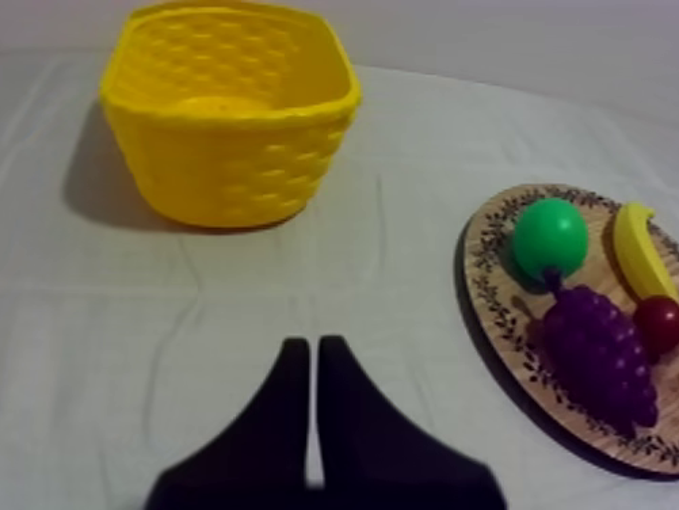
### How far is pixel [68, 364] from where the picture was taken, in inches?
Close to 11.6 in.

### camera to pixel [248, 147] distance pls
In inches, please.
The depth is 13.2 in.

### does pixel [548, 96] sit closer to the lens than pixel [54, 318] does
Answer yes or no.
no

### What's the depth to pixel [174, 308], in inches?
Estimated at 13.5 in.

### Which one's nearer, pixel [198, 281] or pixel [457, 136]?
Should be pixel [198, 281].

